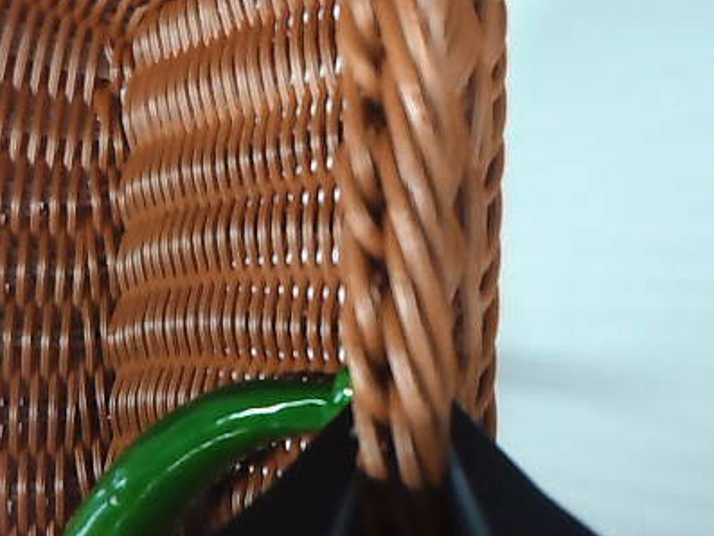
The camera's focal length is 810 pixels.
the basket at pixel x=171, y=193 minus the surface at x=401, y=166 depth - 0.140 m
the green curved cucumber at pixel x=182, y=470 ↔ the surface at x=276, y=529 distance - 0.099 m
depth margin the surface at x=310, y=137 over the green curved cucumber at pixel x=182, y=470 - 0.029 m
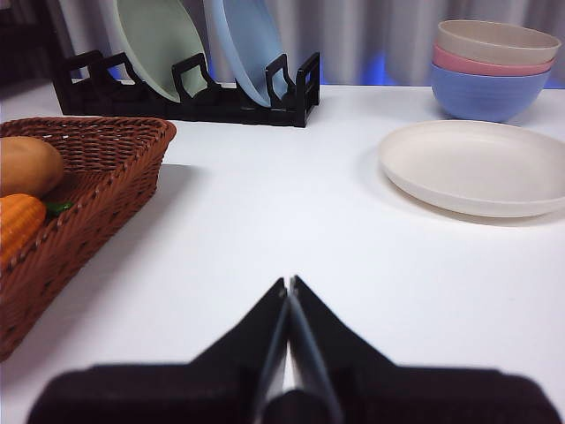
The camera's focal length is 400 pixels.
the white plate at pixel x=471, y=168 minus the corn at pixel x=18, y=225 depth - 0.149 m
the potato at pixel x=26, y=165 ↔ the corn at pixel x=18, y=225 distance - 0.082 m
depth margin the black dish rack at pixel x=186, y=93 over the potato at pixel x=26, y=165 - 0.251 m
